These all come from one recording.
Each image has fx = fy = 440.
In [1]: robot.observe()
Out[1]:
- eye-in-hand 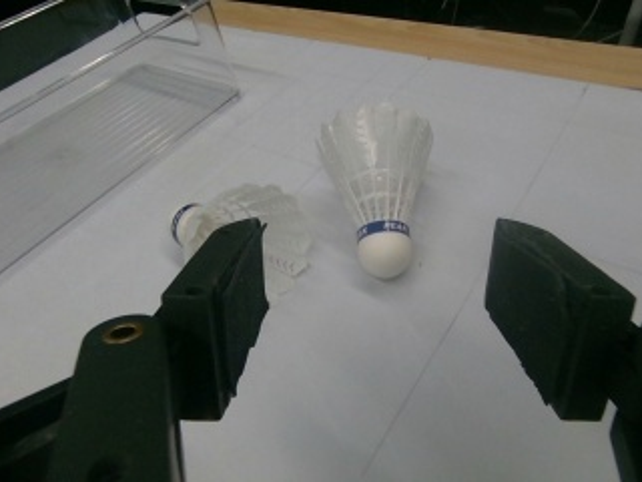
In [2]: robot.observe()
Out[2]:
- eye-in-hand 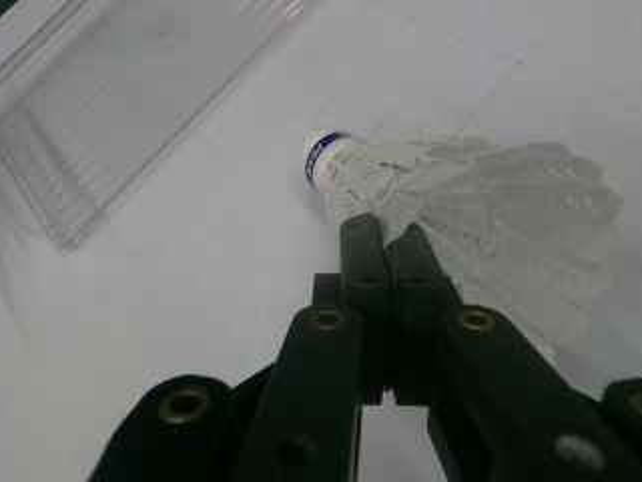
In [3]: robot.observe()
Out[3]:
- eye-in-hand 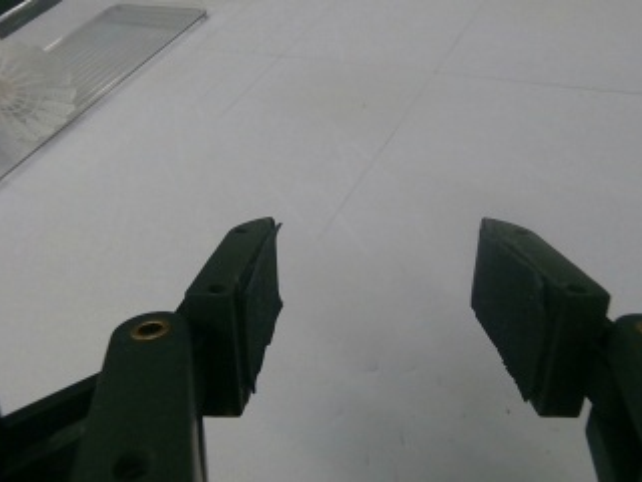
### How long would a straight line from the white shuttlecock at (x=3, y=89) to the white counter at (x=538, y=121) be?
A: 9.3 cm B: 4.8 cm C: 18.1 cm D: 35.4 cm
D: 35.4 cm

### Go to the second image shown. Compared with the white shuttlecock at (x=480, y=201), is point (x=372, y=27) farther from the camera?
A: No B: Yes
B: Yes

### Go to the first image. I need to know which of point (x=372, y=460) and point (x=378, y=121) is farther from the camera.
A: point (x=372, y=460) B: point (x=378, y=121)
B: point (x=378, y=121)

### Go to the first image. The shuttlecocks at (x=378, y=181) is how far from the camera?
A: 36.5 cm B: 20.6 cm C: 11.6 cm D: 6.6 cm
B: 20.6 cm

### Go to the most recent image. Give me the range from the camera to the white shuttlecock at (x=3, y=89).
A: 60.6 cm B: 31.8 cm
B: 31.8 cm

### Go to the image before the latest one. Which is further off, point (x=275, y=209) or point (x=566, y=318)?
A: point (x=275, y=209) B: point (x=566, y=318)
A: point (x=275, y=209)

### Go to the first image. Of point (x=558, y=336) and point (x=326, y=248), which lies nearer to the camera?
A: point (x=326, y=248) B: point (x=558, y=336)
B: point (x=558, y=336)

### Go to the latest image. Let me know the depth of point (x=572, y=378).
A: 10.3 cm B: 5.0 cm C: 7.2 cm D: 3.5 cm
C: 7.2 cm

